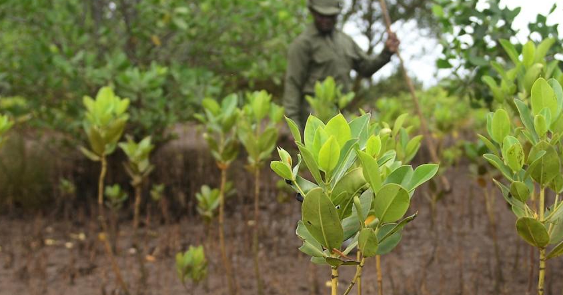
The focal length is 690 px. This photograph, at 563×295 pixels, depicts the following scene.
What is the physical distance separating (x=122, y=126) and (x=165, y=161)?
3747mm

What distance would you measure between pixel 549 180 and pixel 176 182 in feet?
17.3

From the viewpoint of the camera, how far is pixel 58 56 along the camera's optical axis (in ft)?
16.8

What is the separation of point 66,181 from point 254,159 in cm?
314

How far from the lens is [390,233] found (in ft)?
4.90

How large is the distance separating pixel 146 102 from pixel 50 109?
1.06 m

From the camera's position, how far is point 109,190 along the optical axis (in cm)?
471

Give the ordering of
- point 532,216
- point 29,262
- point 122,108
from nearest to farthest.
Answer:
point 532,216 → point 122,108 → point 29,262

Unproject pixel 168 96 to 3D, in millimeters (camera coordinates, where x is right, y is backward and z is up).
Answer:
(-954, -5928, 434)

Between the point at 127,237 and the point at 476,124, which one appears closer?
the point at 127,237

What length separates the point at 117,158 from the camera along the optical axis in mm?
6239

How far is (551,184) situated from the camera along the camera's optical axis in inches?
69.3

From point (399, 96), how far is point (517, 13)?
706 cm

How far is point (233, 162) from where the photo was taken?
7133mm

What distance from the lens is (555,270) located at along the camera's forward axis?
4.09 metres

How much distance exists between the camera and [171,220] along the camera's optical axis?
19.3ft

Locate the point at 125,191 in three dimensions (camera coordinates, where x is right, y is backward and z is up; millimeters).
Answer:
(-1415, -6393, -402)

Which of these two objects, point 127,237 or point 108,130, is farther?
point 127,237

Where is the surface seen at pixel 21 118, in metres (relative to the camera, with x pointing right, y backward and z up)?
(-2.00, -5.47, 0.22)

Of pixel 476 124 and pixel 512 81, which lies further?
pixel 476 124

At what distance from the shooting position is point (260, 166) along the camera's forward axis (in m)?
3.15

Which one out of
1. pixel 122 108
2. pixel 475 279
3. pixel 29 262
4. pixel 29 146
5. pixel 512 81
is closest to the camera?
pixel 512 81

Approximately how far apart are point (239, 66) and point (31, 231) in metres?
2.22
